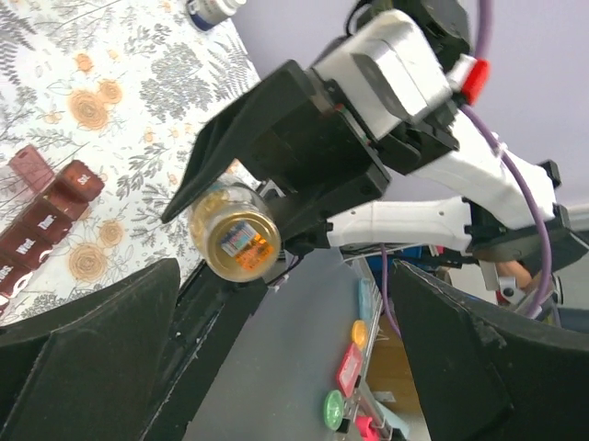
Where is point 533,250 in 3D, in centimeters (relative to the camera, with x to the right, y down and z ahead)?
(30.3, 3.3, 44.0)

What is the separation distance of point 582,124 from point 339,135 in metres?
0.625

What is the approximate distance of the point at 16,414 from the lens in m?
0.064

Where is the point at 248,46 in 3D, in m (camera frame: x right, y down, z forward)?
(-0.077, -0.350, 0.708)

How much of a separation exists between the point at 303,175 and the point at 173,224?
0.279 metres

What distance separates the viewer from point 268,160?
0.858 ft

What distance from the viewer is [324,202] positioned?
9.25 inches

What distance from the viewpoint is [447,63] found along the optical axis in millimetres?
241

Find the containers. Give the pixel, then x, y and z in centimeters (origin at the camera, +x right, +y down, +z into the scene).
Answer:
(46, 221), at (-22.2, -0.2, 32.9)

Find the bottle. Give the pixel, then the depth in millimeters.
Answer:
(235,241), 186 millimeters

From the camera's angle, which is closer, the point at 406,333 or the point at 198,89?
the point at 406,333

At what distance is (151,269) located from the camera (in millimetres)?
125

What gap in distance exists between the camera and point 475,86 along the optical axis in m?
0.175

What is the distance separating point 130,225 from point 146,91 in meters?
0.184

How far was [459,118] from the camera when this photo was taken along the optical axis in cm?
34.1

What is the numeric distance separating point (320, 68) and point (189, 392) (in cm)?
42.5

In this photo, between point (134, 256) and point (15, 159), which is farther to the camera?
point (134, 256)

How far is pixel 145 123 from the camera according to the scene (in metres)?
0.466

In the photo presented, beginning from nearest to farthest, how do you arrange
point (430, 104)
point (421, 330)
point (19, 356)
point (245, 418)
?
point (19, 356)
point (421, 330)
point (430, 104)
point (245, 418)
